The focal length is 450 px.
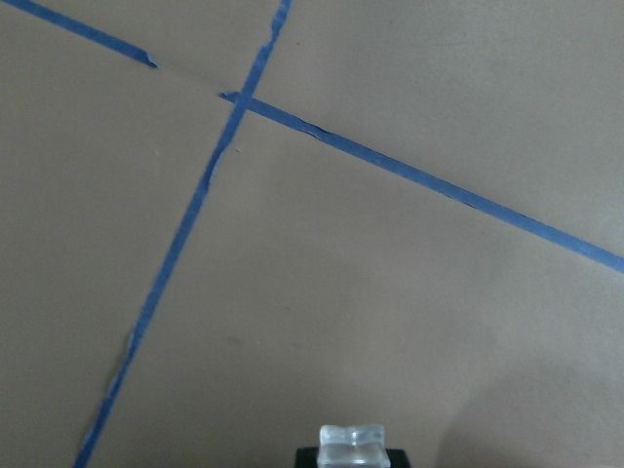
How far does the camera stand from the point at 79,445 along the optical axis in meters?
0.349

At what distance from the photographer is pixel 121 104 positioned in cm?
35.5

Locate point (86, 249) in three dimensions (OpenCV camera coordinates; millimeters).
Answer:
(-178, 13, 353)

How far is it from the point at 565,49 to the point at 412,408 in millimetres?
293

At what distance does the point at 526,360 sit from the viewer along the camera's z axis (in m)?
0.334

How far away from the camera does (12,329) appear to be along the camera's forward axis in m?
0.355

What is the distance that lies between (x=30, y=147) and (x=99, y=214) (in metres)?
0.079

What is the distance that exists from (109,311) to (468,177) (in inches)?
11.58

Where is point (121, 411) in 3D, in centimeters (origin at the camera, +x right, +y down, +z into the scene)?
(-14.8, 13.9, 34.8)

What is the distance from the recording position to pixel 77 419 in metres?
0.350

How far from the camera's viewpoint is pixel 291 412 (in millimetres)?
342

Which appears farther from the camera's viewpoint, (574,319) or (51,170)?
(51,170)

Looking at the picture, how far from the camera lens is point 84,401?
0.350 metres

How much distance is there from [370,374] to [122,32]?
0.330m

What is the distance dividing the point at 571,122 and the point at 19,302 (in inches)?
17.64

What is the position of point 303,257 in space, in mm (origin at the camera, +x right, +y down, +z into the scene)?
(-7, 19, 344)

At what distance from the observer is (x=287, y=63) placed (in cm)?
34.9

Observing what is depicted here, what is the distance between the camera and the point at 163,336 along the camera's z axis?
348 mm

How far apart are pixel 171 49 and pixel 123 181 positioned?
0.364 feet
